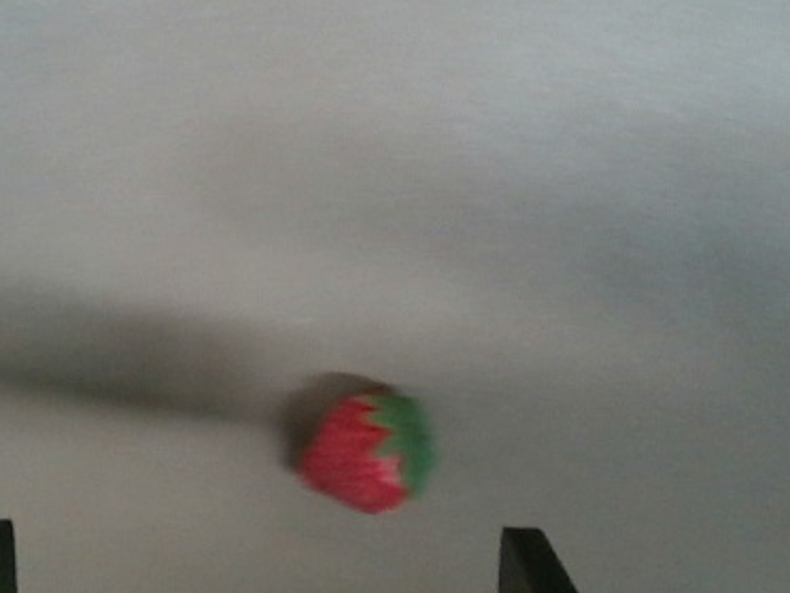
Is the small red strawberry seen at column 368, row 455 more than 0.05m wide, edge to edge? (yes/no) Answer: no
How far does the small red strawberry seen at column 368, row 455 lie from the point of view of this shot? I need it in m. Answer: 0.212
